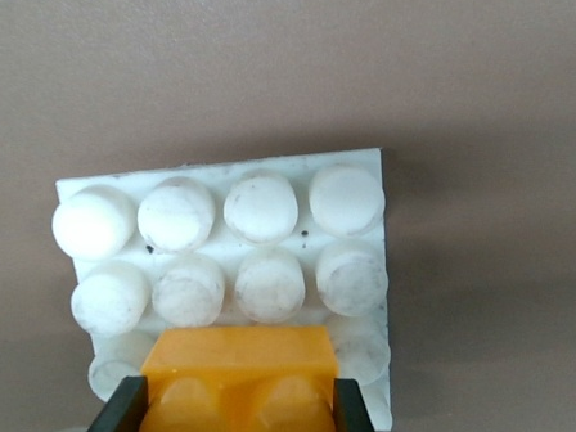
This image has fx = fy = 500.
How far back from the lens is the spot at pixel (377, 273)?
19.3 centimetres
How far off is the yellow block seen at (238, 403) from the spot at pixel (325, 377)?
2.7 centimetres
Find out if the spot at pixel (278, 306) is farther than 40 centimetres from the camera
no
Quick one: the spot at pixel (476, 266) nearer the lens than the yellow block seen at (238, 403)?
no
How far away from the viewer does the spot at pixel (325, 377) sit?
14.9 centimetres
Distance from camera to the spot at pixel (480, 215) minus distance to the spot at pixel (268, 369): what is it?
6.1 centimetres
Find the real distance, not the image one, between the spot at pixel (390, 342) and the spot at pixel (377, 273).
4.8 centimetres
